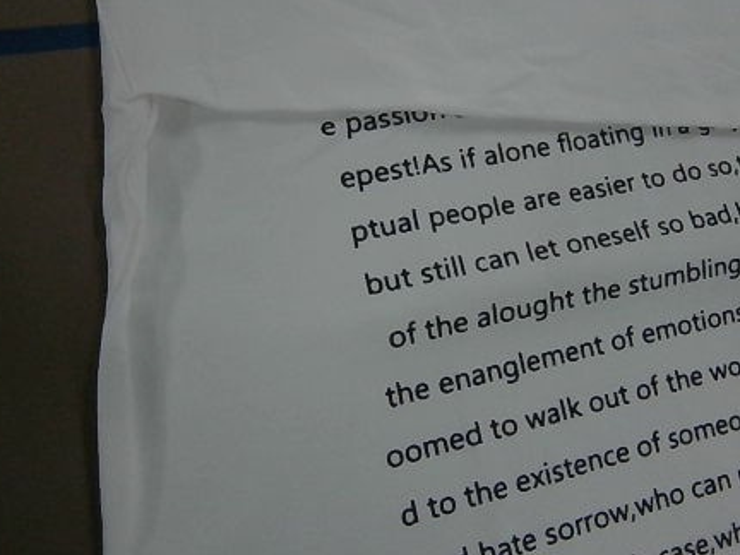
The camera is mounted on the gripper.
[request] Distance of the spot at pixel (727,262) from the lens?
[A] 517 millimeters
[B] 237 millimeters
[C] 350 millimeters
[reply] [C] 350 millimeters
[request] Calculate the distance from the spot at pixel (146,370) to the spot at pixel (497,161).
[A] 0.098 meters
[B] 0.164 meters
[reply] [B] 0.164 meters
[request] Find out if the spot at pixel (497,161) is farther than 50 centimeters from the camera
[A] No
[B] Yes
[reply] [A] No
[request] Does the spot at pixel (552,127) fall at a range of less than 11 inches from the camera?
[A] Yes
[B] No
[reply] [B] No
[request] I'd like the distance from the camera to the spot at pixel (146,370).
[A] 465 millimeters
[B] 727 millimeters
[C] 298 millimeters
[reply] [C] 298 millimeters
